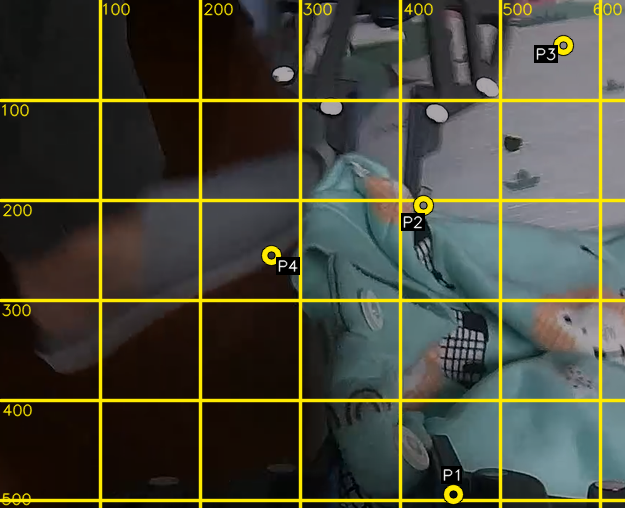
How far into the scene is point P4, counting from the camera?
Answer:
40.9 centimetres
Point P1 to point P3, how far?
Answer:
54.3 centimetres
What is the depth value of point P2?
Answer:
37.7 centimetres
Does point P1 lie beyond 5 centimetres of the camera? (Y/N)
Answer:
Y
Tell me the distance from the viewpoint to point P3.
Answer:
49.9 centimetres
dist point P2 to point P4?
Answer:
11.9 centimetres
